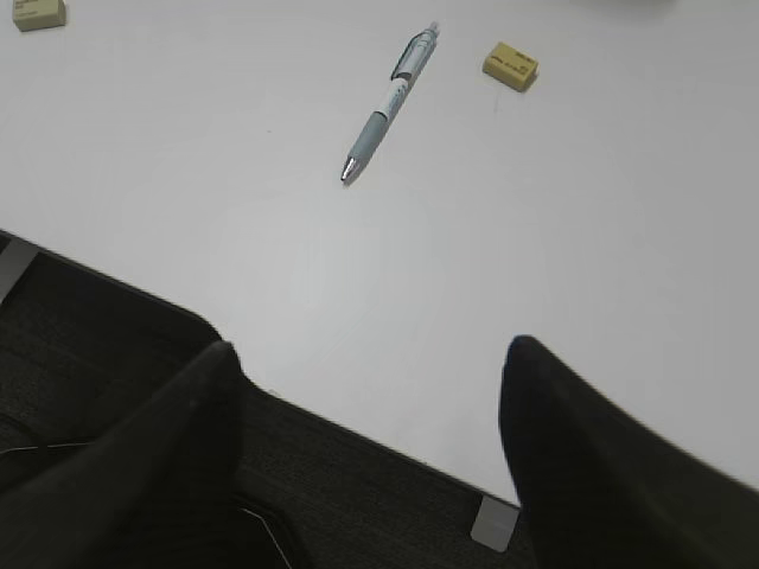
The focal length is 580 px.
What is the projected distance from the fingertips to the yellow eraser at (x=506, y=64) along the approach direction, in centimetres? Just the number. 31.4
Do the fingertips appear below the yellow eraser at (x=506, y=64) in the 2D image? yes
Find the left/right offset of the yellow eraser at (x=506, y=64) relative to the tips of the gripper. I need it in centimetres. right: 9.5
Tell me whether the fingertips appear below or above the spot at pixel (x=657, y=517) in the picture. above
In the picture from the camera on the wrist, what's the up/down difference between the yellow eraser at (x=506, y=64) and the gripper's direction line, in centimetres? up: 3.2
